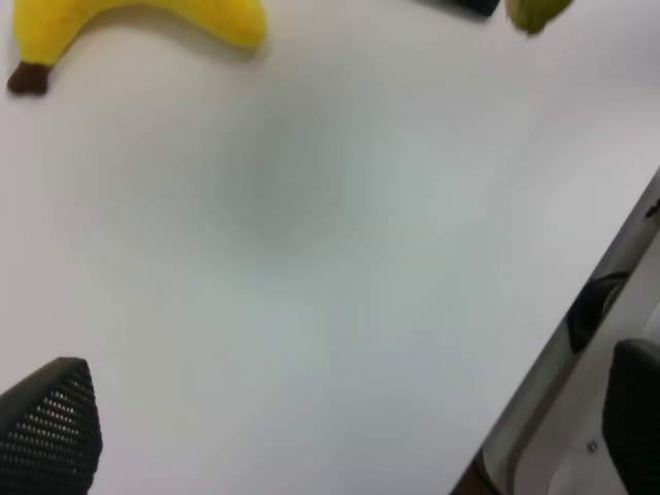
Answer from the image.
is the surface at [462, 432] closer than 60 cm to the camera
Return a boolean. True
Can you measure the surface at [307, 142] to the surface at [192, 365]? No need to be exact. Tell me briefly. The distance is about 17 cm.
what is distance between the surface at [587, 258] and the surface at [103, 75]
No need to be exact. Tell me briefly. Roughly 35 cm in a straight line.
From this vantage point, how far off is the surface at [112, 43]? No need to be exact. Tell me briefly. Close to 44 cm.
For this image, determine the depth of the surface at [192, 365]. No need to be exact. Tell me briefly. Roughly 42 cm from the viewpoint.
What is the depth value of the surface at [587, 258]? No need to be exact. Tell me briefly. Depth: 42 cm.
